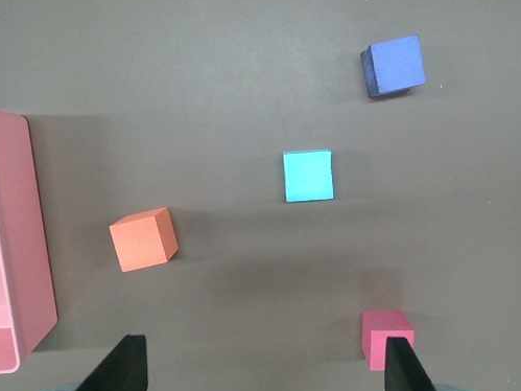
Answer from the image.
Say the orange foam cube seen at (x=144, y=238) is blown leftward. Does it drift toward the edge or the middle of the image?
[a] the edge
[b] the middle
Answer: a
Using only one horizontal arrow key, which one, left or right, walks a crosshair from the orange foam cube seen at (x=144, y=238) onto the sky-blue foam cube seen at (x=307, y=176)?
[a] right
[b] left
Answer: a
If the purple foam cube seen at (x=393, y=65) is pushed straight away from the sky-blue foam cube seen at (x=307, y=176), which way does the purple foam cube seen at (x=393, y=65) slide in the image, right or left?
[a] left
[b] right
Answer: b
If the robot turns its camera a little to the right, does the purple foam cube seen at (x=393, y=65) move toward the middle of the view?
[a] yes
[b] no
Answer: a
